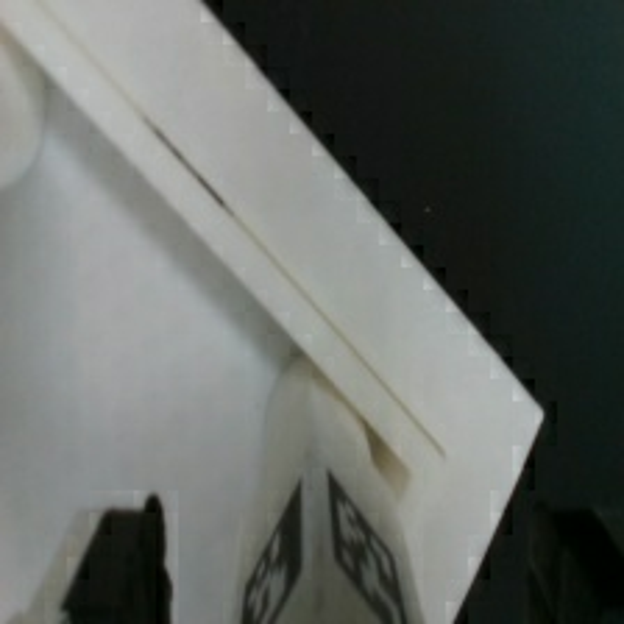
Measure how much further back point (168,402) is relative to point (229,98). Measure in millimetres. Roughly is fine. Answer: 38 mm
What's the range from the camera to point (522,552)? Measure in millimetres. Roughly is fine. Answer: 161 mm
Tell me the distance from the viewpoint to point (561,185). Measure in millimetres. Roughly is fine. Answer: 143 mm
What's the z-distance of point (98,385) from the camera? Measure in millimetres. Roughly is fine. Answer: 142 mm
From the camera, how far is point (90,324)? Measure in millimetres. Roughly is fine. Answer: 140 mm
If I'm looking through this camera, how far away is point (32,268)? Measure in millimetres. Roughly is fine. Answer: 136 mm
